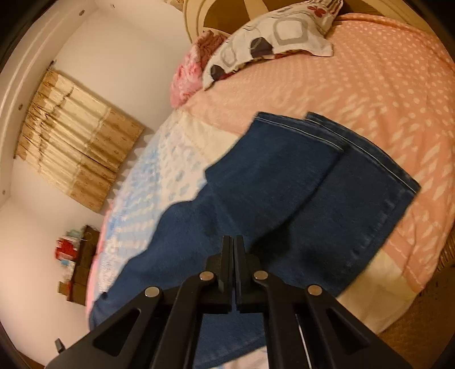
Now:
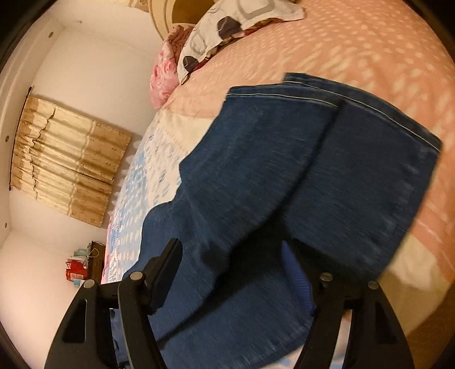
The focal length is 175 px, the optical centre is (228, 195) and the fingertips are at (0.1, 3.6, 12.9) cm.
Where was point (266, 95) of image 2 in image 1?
[289, 127]
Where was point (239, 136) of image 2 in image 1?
[263, 158]
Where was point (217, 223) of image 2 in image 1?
[244, 225]
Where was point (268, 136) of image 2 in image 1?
[287, 163]
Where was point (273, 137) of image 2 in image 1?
[291, 165]
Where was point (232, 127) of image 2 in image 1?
[258, 149]
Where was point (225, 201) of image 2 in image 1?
[250, 209]
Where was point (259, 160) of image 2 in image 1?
[279, 182]
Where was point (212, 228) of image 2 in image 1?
[240, 229]
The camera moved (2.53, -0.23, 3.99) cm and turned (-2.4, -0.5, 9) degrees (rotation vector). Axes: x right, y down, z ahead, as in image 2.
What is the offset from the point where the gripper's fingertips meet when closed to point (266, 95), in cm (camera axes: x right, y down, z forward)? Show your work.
Match in image 1: (289, 127)
Lens distortion: too large to triangulate
Estimated depth: about 15.2 cm
Right of the camera: about 3.7 cm
Down from the camera: about -10.1 cm
Offset = (right, down, depth) - fingertips = (3.7, -10.1, 15.2) - (0.1, 3.6, 12.9) = (3.6, -13.7, 2.3) cm
Between the fingers? no
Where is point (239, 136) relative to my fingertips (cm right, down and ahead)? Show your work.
Match in image 1: (263, 158)
Lens distortion: small
Without the rotation = (263, 158) rotated by (2.4, 0.5, -9) degrees = (258, 145)
Parallax in x = 258 - 239 = 19 px
Pixels from centre = 258 - 228 = 30 px
Depth = (focal length * move right - pixels from centre * move ahead) / parallax = (175 * 2.53 - 30 * 3.99) / 19 = (442.75 - 119.7) / 19 = 323.05 / 19 = 17.0 cm
Right of the camera: about 1.0 cm
Down from the camera: about -6.0 cm
Offset = (right, down, depth) - fingertips = (1.0, -6.0, 17.0) - (0.1, 3.6, 12.9) = (0.9, -9.6, 4.1) cm
Between the fingers? no
